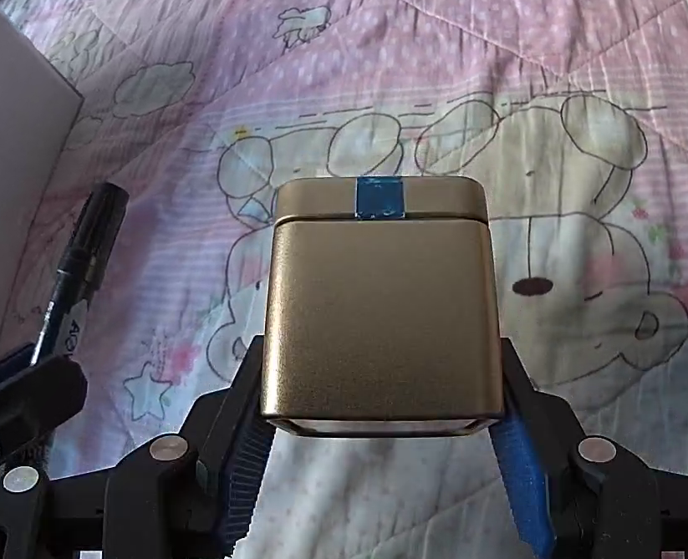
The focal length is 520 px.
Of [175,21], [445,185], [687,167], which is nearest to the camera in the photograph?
[445,185]

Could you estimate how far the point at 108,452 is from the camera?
0.208 metres

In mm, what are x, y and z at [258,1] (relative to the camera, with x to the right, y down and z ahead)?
(-58, -177, 294)

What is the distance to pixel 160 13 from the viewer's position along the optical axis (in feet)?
1.082

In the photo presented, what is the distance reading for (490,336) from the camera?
9.5cm

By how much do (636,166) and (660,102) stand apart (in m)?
0.038

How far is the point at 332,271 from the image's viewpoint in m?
0.102

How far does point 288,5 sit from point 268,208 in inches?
5.70

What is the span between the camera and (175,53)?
300mm

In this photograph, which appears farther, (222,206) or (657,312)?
(222,206)

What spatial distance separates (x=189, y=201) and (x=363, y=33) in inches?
4.93

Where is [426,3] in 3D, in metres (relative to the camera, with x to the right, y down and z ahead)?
(0.043, -0.147, 0.246)

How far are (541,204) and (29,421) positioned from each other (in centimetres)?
18.8

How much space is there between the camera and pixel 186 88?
28.2cm

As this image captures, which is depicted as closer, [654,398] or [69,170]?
[654,398]

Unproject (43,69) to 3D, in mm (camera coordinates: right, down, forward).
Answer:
(-201, -130, 276)

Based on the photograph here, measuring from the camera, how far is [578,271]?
17.3 cm

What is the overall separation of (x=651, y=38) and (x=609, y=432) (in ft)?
0.596

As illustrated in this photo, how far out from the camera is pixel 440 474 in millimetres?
164

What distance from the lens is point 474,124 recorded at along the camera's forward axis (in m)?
0.208

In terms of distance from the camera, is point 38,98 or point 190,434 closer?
point 190,434

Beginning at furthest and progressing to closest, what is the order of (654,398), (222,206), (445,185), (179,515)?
(222,206) > (654,398) > (445,185) > (179,515)

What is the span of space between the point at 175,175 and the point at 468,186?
19.0cm
